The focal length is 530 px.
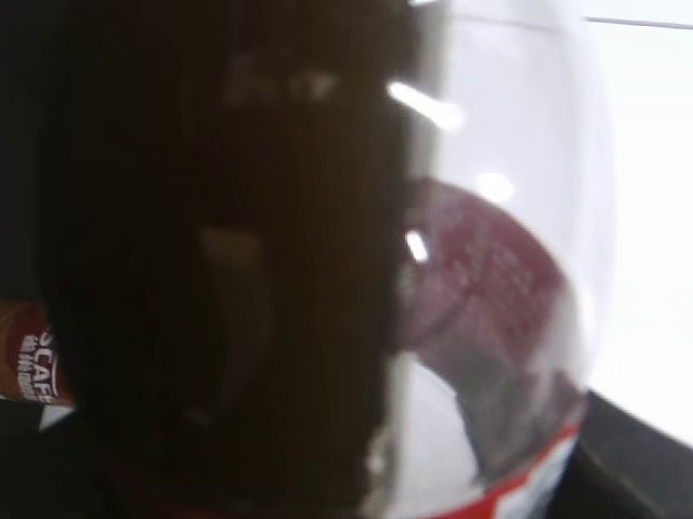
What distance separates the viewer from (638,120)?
1.355ft

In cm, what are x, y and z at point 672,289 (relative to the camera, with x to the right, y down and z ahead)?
(22.8, 3.5, 37.7)

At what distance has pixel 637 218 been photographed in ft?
1.299

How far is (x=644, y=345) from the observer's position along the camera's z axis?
37.1 cm

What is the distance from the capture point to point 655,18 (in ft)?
1.403

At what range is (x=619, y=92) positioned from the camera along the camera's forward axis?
420mm

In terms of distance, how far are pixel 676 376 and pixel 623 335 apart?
1.61 inches

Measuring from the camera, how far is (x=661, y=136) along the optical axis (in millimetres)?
406

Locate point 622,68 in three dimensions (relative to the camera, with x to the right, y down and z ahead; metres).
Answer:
(0.216, -0.136, 0.424)

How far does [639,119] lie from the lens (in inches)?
16.25

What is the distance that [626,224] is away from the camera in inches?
15.61

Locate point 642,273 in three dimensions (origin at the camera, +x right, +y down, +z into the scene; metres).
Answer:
(0.211, 0.024, 0.385)

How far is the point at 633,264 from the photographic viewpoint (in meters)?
0.388
